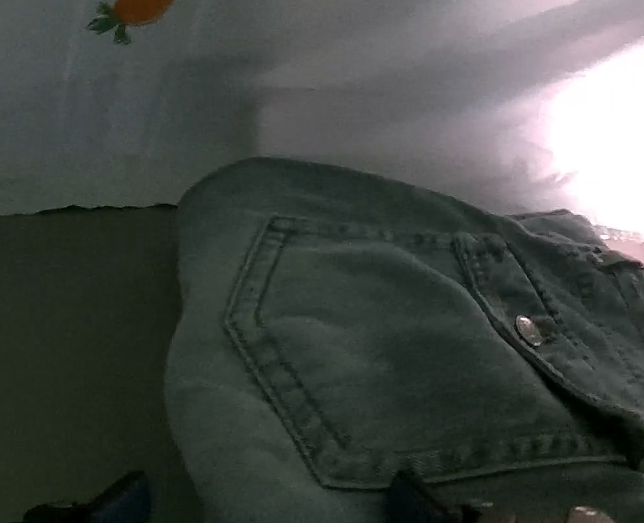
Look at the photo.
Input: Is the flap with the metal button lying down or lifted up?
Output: Lying down
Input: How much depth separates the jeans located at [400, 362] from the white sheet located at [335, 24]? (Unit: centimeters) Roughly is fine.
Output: 14
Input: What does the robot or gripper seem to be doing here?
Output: It seems to be handling or folding a piece of denim clothing.
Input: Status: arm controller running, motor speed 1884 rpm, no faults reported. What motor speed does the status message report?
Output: 1884 rpm
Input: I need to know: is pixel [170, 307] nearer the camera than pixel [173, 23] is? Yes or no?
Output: Yes.
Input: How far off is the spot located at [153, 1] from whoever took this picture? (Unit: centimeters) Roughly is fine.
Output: 27
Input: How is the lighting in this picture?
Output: The picture is mostly dim, with a very bright, washed-out patch at the upper right.
